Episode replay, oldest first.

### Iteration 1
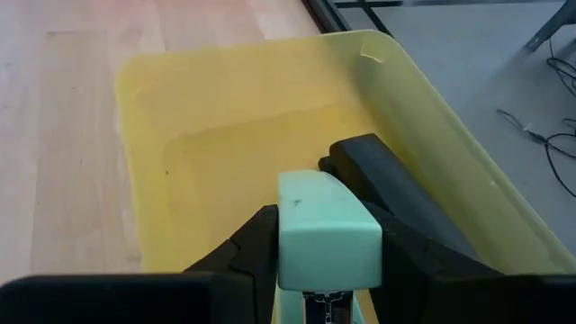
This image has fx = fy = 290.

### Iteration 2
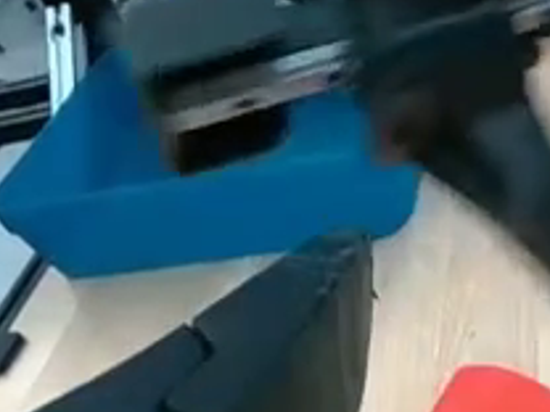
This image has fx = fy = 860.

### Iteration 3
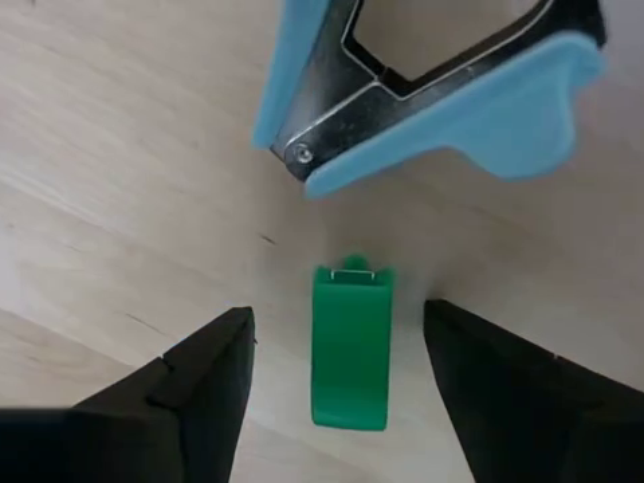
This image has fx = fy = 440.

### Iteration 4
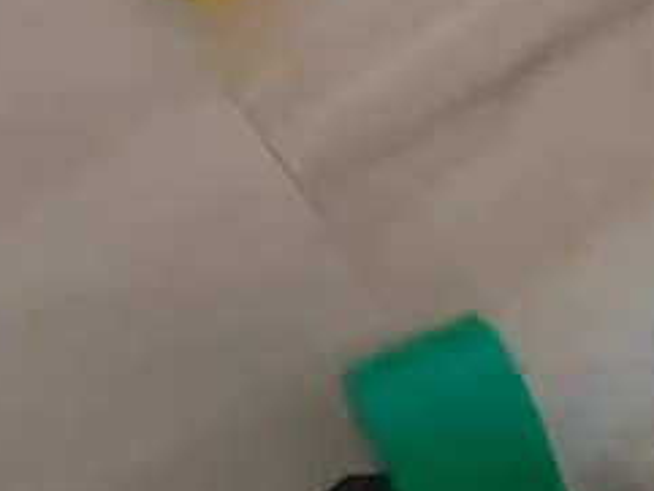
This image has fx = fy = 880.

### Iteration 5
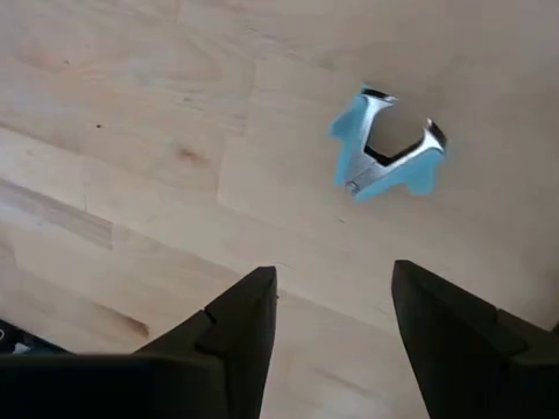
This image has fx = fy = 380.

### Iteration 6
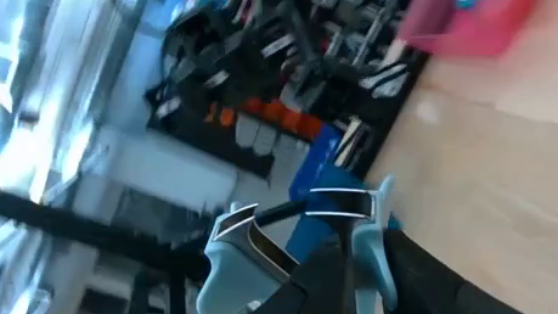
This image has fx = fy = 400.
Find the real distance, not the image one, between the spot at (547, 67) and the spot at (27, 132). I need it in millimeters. 4794 mm
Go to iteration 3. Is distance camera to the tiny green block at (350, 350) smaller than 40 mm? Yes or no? no
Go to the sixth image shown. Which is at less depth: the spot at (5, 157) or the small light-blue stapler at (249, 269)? the small light-blue stapler at (249, 269)
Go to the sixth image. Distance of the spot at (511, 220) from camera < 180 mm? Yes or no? no
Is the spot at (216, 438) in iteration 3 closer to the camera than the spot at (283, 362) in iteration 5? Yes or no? yes
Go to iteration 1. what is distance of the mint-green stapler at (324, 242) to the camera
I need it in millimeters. 74 mm
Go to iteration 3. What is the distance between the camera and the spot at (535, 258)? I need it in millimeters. 85 mm
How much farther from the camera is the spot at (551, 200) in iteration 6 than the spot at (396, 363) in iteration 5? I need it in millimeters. 54 mm
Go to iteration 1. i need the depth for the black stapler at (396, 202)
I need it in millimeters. 168 mm
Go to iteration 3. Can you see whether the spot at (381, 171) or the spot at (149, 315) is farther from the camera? the spot at (149, 315)
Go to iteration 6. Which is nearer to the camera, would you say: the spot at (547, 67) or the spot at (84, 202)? the spot at (547, 67)
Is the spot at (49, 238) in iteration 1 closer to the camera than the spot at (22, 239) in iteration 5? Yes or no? yes
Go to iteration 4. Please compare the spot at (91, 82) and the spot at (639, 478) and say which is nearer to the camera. the spot at (639, 478)
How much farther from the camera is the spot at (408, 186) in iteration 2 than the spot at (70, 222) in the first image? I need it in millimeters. 290 mm
